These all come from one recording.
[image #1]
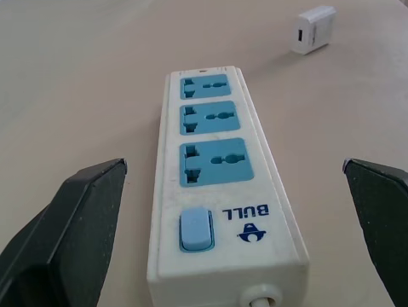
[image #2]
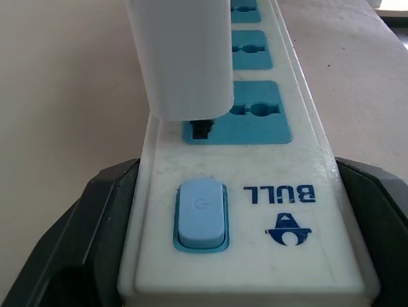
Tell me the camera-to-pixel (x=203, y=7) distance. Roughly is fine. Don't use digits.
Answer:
seven centimetres
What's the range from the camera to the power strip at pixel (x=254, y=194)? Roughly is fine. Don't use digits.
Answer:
eight centimetres
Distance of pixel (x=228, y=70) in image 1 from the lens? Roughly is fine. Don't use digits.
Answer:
twenty-three centimetres
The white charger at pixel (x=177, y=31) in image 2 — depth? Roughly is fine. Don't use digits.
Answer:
seven centimetres
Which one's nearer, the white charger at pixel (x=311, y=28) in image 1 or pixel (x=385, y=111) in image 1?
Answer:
pixel (x=385, y=111) in image 1
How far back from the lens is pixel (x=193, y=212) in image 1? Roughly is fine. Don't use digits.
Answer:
thirteen centimetres
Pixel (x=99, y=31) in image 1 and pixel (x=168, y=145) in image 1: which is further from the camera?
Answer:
pixel (x=99, y=31) in image 1
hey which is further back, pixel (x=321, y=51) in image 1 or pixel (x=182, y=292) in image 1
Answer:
pixel (x=321, y=51) in image 1
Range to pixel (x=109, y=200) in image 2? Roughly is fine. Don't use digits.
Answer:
seven centimetres
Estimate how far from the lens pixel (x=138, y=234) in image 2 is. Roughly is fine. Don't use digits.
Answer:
eight centimetres
